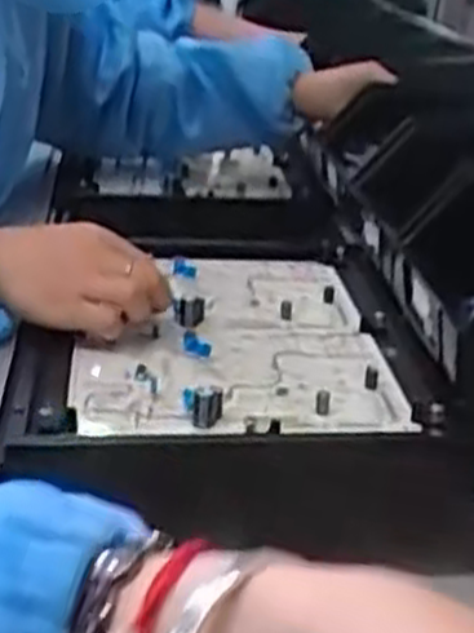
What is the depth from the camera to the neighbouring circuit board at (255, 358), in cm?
67.9
